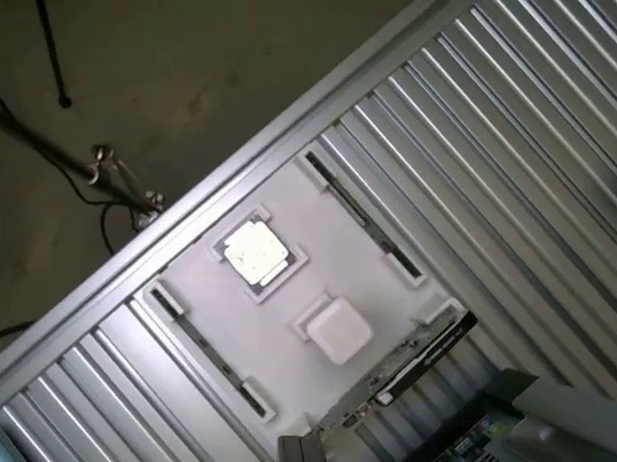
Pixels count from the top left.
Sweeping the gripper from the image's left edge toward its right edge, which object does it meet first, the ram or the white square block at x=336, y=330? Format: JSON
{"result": "the ram"}
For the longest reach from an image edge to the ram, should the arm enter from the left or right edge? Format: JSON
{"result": "right"}
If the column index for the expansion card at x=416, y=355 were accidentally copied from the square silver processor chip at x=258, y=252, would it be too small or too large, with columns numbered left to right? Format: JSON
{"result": "too small"}
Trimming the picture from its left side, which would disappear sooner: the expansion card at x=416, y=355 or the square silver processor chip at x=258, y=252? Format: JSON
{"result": "the square silver processor chip"}
